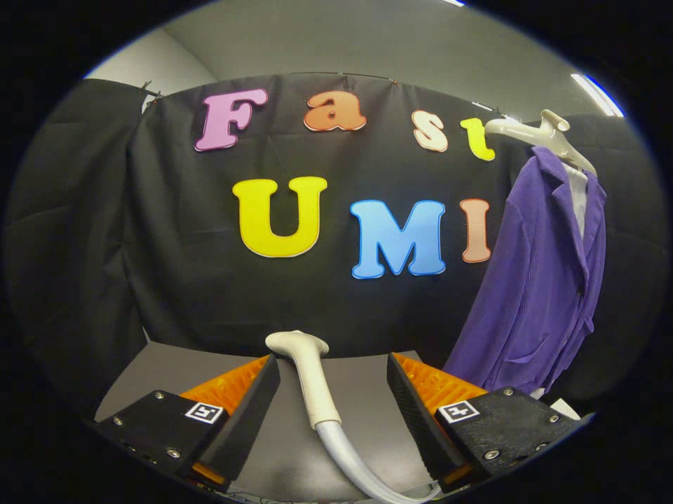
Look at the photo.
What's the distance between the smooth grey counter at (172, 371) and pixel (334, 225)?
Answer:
669 mm or so.
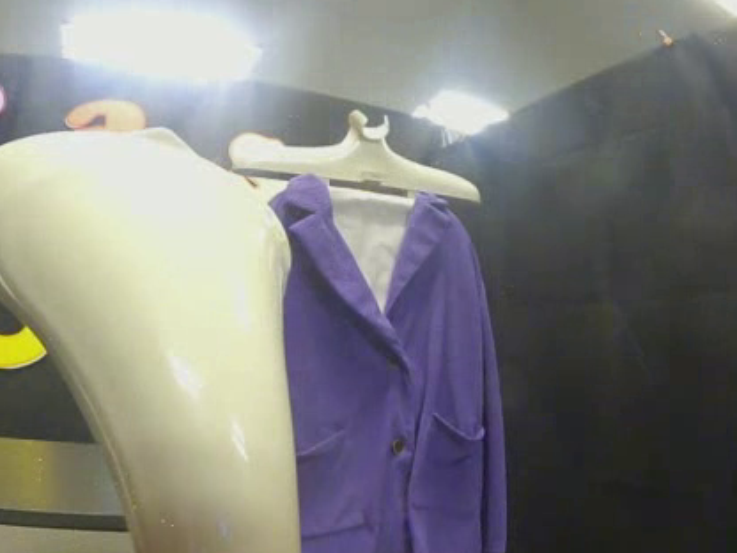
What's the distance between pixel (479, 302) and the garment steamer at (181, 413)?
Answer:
789 mm or so.
